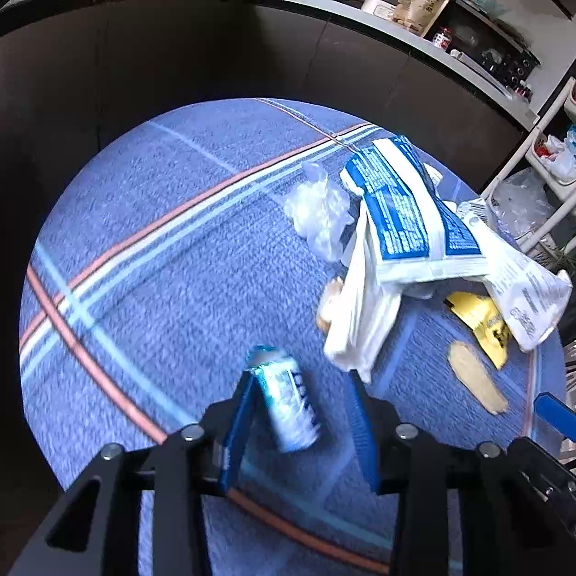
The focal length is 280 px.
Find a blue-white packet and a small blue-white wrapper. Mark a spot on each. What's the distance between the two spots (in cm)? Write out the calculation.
Blue-white packet: at (407, 212), depth ≈ 15.8 cm
Small blue-white wrapper: at (288, 401), depth ≈ 10.8 cm
Difference in the image plane ≈ 11.7 cm
Depth difference = 15.8 − 10.8 = 5.0 cm
Total distance = √(difference in the image plane² + depth difference²) = √(11.7² + 5.0²) = 12.7 cm
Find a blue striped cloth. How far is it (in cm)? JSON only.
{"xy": [140, 258], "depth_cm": 14.0}
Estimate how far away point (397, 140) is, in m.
0.19
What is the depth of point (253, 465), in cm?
10.8
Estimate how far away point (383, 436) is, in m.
0.08
